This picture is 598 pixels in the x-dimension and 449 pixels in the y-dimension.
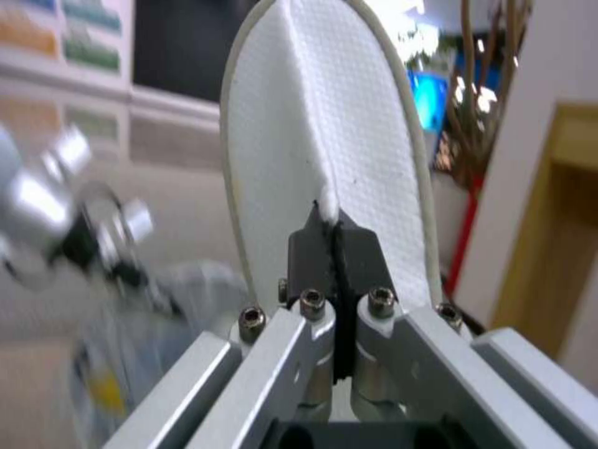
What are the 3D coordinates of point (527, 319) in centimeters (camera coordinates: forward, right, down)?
(84.3, 63.8, 19.6)

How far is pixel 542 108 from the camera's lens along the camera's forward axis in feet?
4.232

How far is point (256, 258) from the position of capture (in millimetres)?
181

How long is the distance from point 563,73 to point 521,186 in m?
0.366

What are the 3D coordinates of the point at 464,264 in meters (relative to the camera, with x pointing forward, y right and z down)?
(1.571, 0.857, 0.147)

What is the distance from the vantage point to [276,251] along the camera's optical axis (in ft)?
0.563

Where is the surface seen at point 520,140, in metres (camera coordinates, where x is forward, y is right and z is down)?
(1.367, 1.005, -0.297)

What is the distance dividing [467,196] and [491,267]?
0.436 meters

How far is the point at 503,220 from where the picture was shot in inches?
55.63

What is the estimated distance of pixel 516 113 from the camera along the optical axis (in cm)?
138.6

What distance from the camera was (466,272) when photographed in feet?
5.099

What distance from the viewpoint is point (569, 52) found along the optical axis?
3.993ft

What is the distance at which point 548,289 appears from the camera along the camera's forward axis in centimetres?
84.5

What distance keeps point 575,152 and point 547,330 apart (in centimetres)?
45.0

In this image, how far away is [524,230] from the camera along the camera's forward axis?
76.2cm

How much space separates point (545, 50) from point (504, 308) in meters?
1.029
